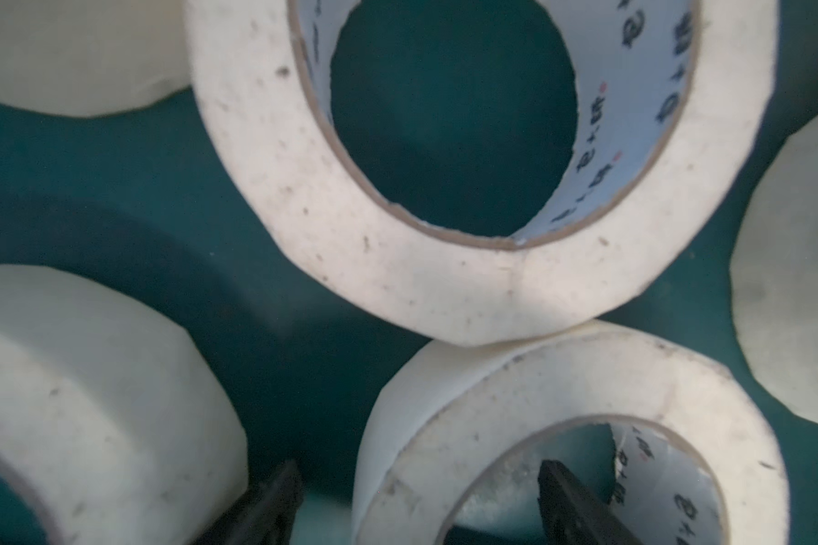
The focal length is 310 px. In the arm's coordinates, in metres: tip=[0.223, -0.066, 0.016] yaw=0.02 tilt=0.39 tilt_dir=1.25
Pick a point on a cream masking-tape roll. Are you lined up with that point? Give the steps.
Cream masking-tape roll: pixel (673, 59)
Spot straight below the gripper: (420, 454)
Error right in the picture ≈ 0.052 m
Error up in the picture ≈ 0.097 m
Picture right, in the arm's axes = (cos(yaw), sin(yaw)) = (cos(0.02), sin(0.02)) = (1.000, 0.020)
Picture up, in the arm's axes = (-sin(yaw), cos(yaw)) = (-0.020, 1.000)
Move = error right * picture right + error up * picture up = 0.052 * (1.000, 0.020) + 0.097 * (-0.020, 1.000) = (0.050, 0.098) m
New position = tip + move = (0.223, -0.066) + (0.050, 0.098) = (0.273, 0.032) m
Distance to move = sqrt(0.050^2 + 0.098^2) = 0.110 m
Lined up (within 0.02 m)? 0.110 >= 0.02, so no
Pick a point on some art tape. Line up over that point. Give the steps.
Art tape: pixel (80, 56)
Spot straight below the gripper: (420, 454)
Error right in the picture ≈ -0.080 m
Error up in the picture ≈ 0.102 m
Picture right, in the arm's axes = (cos(yaw), sin(yaw)) = (cos(0.02), sin(0.02)) = (1.000, 0.020)
Picture up, in the arm's axes = (-sin(yaw), cos(yaw)) = (-0.020, 1.000)
Move = error right * picture right + error up * picture up = -0.080 * (1.000, 0.020) + 0.102 * (-0.020, 1.000) = (-0.082, 0.100) m
New position = tip + move = (0.223, -0.066) + (-0.082, 0.100) = (0.141, 0.034) m
Distance to move = sqrt((-0.082)^2 + 0.100^2) = 0.129 m
Lined up before moving (within 0.02 m)? 0.129 >= 0.02, so no
